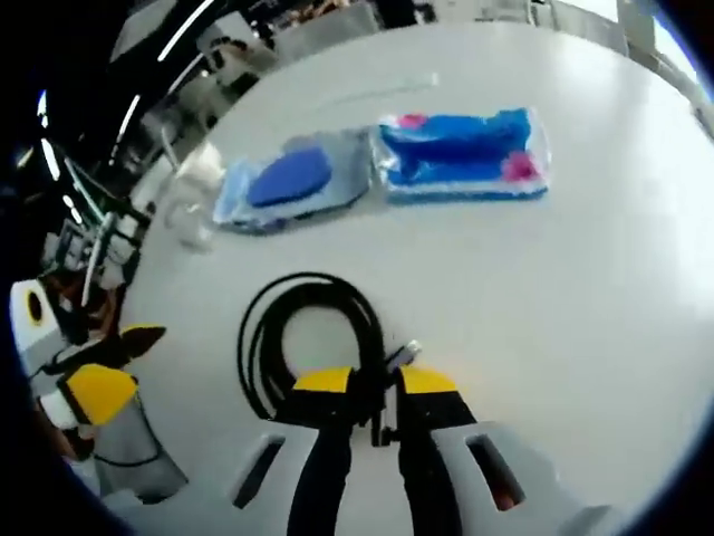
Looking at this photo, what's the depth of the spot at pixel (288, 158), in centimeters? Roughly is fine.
24 centimeters
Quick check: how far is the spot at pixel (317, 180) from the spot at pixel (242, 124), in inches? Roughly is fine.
18 inches
